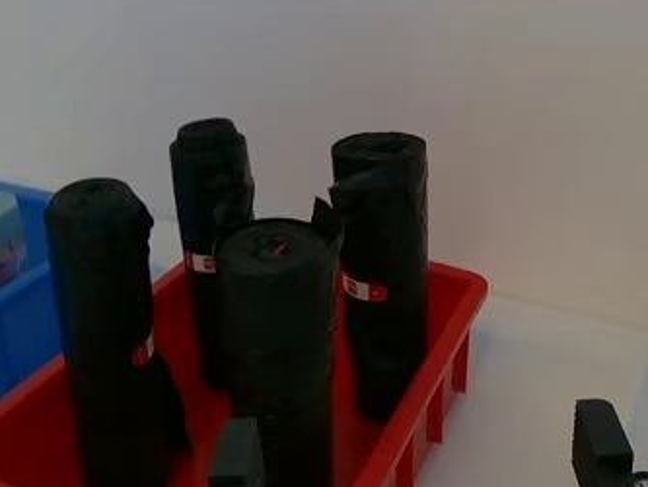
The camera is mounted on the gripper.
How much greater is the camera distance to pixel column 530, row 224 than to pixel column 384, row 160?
about 15.8 centimetres
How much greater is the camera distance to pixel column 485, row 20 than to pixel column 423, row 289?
about 6.5 centimetres
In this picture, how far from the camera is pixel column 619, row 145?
about 46.1 centimetres
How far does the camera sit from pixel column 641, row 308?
about 50.5 centimetres
